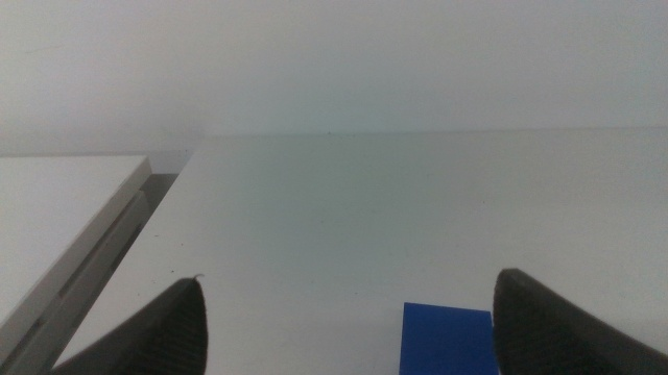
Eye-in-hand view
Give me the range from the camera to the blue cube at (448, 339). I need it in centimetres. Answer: ~26.6 cm
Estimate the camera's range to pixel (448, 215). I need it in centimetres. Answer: ~45.6 cm
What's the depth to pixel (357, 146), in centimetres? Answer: ~59.4 cm
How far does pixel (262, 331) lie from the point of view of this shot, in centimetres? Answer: ~33.9 cm
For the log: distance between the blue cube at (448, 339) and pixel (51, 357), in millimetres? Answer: ~329 mm
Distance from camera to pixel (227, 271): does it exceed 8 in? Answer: yes
